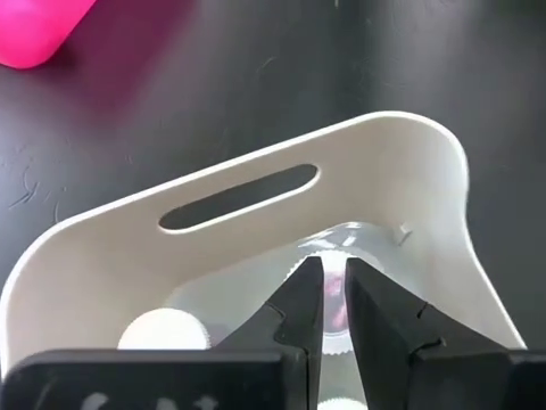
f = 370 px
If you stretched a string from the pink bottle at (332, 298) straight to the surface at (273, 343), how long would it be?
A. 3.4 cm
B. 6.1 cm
B. 6.1 cm
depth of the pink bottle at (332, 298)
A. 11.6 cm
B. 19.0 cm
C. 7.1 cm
A. 11.6 cm
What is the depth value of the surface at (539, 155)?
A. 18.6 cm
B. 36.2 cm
A. 18.6 cm
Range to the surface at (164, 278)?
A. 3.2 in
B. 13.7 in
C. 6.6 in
C. 6.6 in
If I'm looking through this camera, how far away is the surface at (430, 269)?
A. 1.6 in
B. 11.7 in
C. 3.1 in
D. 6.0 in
D. 6.0 in
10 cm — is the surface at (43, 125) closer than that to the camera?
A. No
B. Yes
A. No
